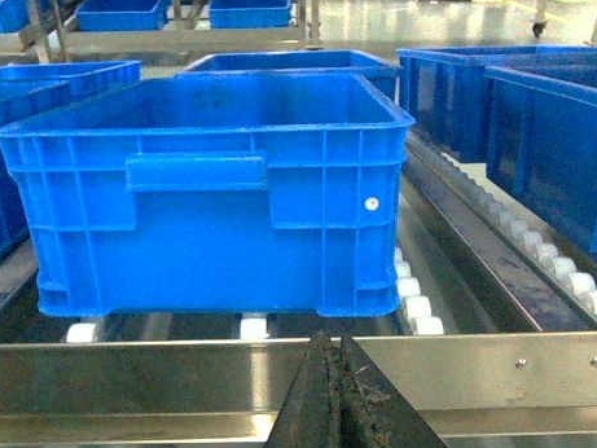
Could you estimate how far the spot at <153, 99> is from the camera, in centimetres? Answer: The range from the camera to the spot at <153, 99> is 75.1 cm.
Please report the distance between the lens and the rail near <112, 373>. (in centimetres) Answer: Measured from the camera, the rail near <112, 373> is 38.2 cm away.
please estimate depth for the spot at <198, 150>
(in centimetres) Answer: The spot at <198, 150> sits 38.1 cm from the camera.
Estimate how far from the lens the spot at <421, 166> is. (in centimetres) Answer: Relative to the camera, the spot at <421, 166> sits at a depth of 84.0 cm.
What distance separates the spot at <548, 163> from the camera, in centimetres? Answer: From the viewpoint of this photo, the spot at <548, 163> is 63.7 cm away.
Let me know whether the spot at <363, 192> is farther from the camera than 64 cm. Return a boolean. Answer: False
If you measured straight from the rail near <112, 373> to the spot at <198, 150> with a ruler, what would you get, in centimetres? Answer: The Euclidean distance from the rail near <112, 373> to the spot at <198, 150> measures 18.0 cm.
